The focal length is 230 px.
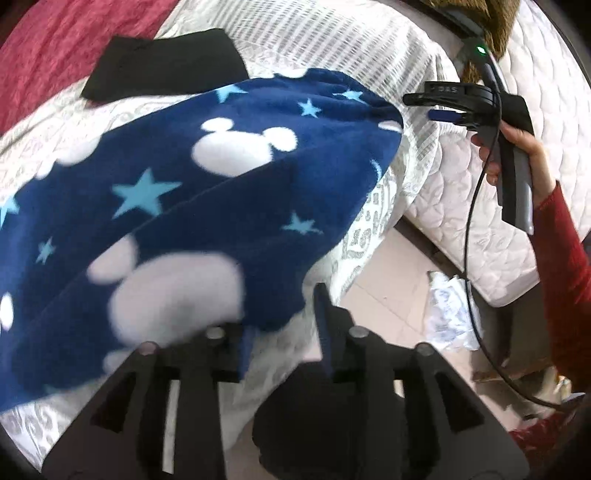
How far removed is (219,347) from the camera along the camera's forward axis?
74 millimetres

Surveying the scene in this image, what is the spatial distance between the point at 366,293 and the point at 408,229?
1.242 ft

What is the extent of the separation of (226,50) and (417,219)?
0.768 meters

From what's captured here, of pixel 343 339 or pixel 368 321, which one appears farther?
pixel 368 321

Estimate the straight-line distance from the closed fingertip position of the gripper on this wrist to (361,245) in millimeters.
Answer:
98

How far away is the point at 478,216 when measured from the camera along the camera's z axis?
1.828 feet

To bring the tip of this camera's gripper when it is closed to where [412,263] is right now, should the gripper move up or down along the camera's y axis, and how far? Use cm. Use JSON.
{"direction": "down", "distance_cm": 8.6}

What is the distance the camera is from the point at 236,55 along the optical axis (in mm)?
288

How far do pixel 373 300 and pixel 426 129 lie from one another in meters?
0.614

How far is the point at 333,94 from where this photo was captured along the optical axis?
0.810 feet

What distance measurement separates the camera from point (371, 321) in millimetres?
683

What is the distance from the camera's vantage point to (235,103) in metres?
0.210

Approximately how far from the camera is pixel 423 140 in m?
0.267

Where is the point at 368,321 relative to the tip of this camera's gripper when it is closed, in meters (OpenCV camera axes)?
(0.273, 0.255, 0.550)

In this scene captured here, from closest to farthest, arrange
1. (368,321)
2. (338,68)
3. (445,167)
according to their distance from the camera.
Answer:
(338,68)
(445,167)
(368,321)

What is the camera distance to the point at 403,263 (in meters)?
0.839

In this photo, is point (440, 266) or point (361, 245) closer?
point (361, 245)

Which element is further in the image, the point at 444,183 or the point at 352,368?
the point at 444,183

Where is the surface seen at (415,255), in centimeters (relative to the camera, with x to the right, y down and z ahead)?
(56.6, 9.2, 88.1)

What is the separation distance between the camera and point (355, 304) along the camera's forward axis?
27.59 inches

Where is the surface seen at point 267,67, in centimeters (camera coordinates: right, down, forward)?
(-3.9, -33.7, 36.3)

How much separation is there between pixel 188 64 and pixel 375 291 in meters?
0.826

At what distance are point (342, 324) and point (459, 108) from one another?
0.216 m

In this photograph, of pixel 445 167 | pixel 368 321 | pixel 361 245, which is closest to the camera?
pixel 361 245

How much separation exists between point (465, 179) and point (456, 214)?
13.4cm

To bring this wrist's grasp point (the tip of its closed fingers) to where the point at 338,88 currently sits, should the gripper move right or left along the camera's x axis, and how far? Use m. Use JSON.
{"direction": "right", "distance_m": 0.069}

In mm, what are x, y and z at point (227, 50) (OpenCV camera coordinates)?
(-103, -320, 284)
